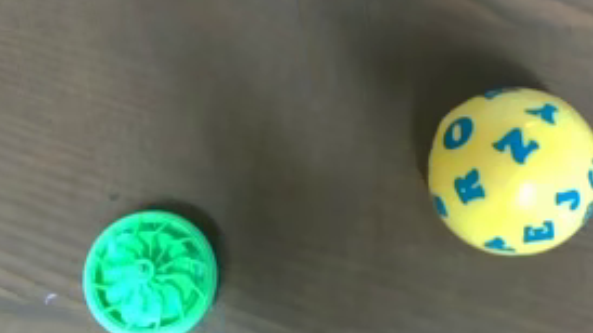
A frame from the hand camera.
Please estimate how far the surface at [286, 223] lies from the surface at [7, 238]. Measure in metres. Approximately 0.119 meters
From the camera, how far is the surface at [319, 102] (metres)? Approximately 0.320 meters
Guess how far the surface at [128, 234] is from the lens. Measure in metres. Approximately 0.275 meters
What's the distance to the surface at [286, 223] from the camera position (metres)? Approximately 0.304 meters
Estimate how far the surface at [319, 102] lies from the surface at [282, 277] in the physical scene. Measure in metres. Approximately 0.081 meters
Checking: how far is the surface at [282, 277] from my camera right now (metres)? Approximately 0.297 meters
